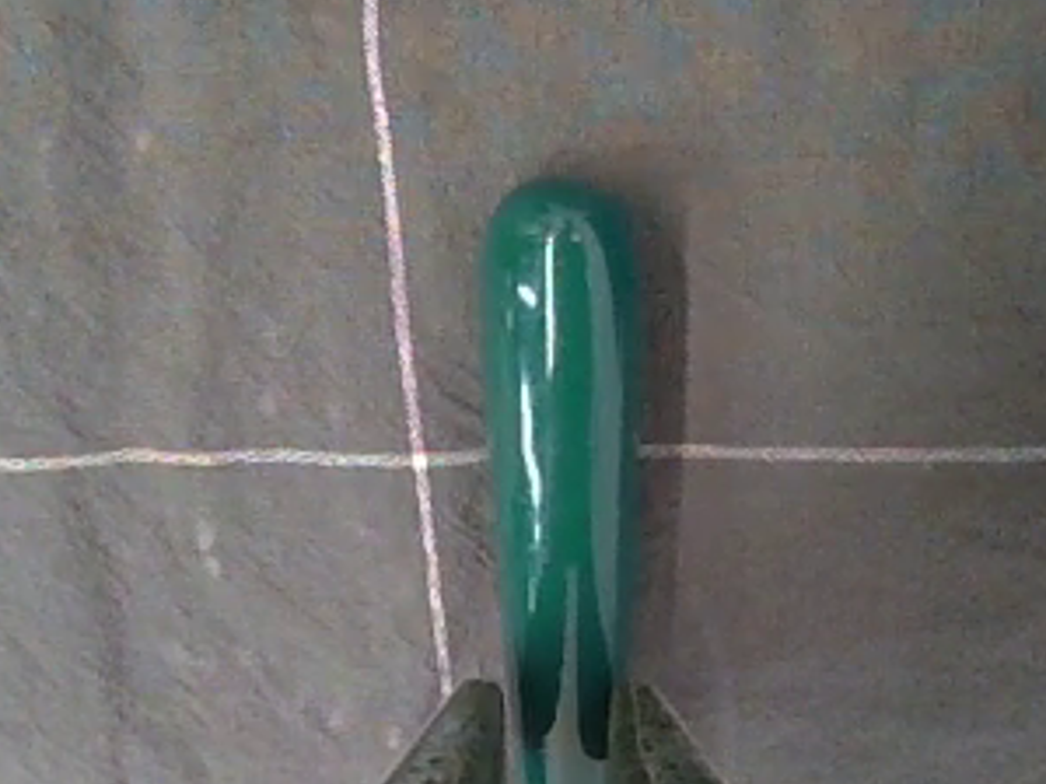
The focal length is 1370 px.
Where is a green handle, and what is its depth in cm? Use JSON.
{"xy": [561, 246], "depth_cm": 12.3}
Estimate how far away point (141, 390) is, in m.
0.148
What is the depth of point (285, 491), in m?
0.152
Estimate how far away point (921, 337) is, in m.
0.133
